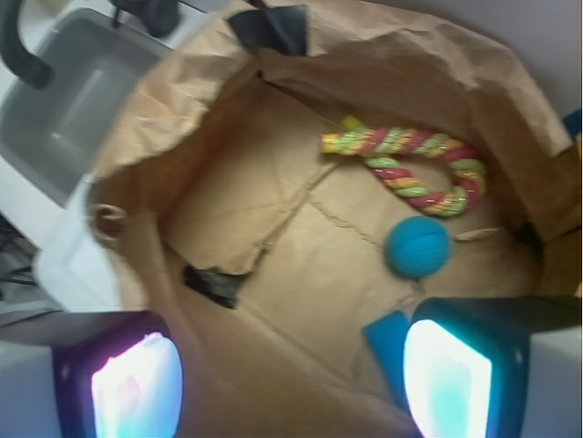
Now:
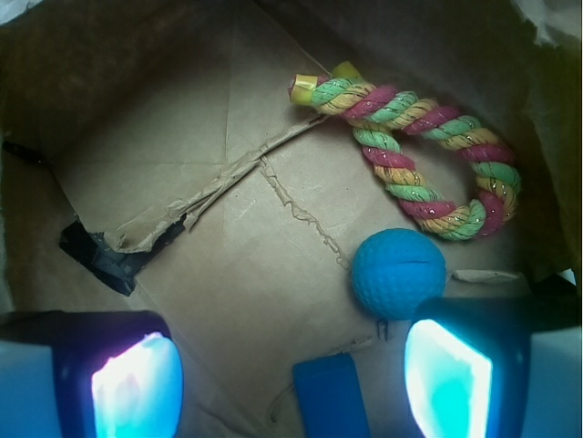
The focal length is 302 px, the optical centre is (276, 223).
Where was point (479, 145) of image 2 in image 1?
[450, 150]
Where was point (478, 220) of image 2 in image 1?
[463, 199]
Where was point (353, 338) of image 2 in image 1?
[400, 299]
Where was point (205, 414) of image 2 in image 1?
[310, 379]
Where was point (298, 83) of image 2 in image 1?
[324, 140]
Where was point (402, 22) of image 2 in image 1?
[380, 85]
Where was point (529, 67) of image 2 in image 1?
[468, 98]
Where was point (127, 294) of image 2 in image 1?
[233, 307]
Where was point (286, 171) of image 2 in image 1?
[325, 197]
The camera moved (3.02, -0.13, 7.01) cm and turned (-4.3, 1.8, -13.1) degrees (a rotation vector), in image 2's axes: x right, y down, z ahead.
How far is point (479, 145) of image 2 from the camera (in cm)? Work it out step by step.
Match in image 1: (450, 150)
Lens distortion: too large to triangulate
Depth by eye ≈ 13.4 cm
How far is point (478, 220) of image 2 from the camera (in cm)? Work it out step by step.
Match in image 1: (463, 199)
Lens distortion: too large to triangulate
Depth by eye ≈ 13.6 cm
